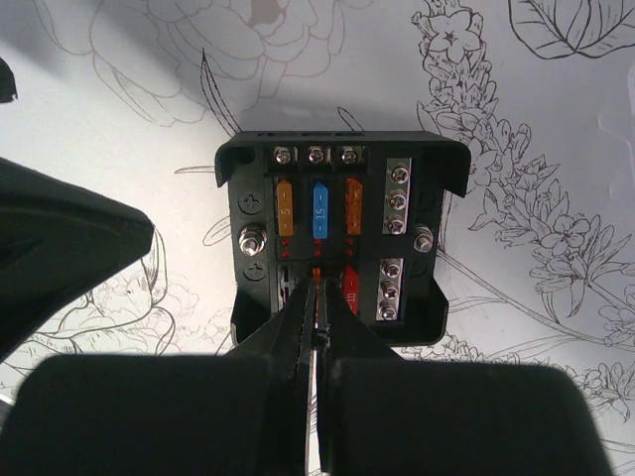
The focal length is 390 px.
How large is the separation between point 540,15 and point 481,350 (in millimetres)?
159

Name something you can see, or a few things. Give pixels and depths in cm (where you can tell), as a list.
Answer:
- small orange fuse [317,272]
- fuse box [342,238]: 15.1 cm

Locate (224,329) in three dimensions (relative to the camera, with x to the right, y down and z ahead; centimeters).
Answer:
(-4.8, 4.5, 19.4)

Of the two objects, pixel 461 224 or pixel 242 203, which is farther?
pixel 461 224

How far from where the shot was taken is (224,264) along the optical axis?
18.0 cm

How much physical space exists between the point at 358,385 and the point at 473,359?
0.20 m

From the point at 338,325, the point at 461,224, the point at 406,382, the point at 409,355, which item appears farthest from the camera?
the point at 409,355

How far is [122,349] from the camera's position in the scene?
19.5 centimetres

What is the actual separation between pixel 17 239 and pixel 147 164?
3.81 inches

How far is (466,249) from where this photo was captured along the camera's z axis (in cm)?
18.6

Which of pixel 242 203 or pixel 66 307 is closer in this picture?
pixel 242 203

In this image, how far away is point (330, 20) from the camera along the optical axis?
5.73 inches

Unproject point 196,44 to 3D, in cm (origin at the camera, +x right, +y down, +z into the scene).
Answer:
(-4.7, -7.4, 14.5)

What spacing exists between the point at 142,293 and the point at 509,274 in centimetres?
17.9

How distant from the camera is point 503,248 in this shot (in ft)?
0.61

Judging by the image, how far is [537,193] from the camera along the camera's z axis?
0.18 meters

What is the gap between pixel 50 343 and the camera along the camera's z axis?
0.19 metres

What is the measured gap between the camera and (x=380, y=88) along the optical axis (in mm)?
156
